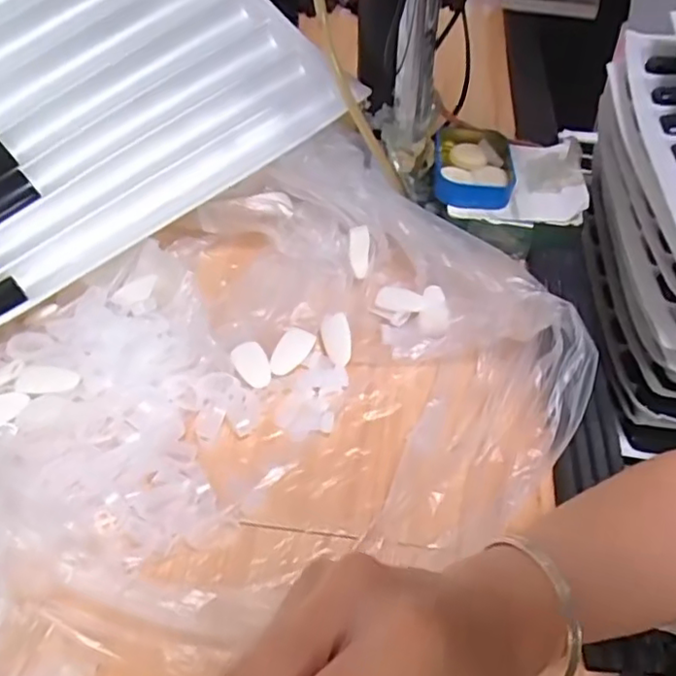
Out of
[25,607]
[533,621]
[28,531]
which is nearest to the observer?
[533,621]

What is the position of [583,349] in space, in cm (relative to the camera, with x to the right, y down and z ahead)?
(16.8, 0.8, 42.3)

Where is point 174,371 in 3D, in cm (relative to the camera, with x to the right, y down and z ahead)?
(-12.1, 2.5, 45.8)

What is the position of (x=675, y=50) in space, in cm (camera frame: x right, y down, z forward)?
(31.7, -27.0, 58.0)

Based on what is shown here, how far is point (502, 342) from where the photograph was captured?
464 mm

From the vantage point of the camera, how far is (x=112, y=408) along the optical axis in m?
0.439

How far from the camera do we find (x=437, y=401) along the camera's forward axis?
445 millimetres

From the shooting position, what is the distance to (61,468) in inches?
15.95

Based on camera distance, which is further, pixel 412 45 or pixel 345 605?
pixel 412 45

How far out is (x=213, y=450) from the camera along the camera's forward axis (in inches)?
16.61

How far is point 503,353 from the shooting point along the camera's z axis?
46.3 centimetres

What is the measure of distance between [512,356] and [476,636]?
0.960 ft

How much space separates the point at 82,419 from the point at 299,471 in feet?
0.518

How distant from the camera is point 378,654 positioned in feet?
0.521

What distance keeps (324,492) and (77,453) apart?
0.554 ft

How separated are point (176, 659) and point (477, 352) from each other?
0.290 meters

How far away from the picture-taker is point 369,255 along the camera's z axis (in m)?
0.530

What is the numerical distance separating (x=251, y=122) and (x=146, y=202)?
122 mm

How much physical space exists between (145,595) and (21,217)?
35.0 cm

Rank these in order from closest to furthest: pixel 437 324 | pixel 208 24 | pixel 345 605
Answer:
pixel 345 605
pixel 437 324
pixel 208 24

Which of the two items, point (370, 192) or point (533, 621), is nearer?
point (533, 621)

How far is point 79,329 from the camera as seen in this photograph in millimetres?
471

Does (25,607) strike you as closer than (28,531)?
Yes
